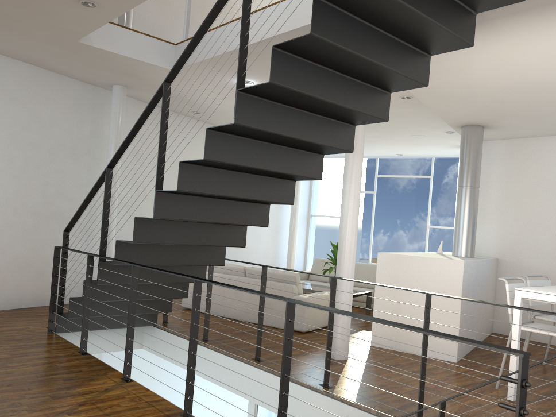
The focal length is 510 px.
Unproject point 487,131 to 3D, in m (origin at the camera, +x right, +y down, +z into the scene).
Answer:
(2.25, -0.82, 5.52)

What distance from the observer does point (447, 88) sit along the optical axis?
4072 millimetres

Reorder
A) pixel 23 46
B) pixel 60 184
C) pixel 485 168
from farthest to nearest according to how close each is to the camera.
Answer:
pixel 485 168, pixel 60 184, pixel 23 46

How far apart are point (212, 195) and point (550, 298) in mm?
2158

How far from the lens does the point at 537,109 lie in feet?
14.7

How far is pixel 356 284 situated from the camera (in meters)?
7.40

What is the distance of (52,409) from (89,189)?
11.5 feet

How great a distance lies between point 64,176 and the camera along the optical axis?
17.6 feet

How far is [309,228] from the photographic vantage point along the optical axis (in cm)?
996

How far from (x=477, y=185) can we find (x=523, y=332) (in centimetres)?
172

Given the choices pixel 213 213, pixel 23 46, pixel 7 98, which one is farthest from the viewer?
pixel 7 98

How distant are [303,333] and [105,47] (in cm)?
314

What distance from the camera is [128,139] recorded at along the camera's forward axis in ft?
11.3

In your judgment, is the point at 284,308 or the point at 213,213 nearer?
the point at 213,213

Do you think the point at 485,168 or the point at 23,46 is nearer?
the point at 23,46

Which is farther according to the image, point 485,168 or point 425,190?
point 425,190

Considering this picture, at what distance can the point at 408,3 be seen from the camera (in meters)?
2.22

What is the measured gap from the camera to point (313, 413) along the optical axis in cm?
320

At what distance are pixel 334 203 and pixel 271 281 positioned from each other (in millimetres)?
4828

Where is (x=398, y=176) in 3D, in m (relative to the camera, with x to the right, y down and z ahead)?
(2.15, -0.58, 9.11)

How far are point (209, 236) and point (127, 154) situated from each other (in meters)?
2.92

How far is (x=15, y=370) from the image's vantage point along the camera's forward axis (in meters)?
3.09

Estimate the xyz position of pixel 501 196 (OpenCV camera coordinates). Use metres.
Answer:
(2.54, -0.13, 5.82)
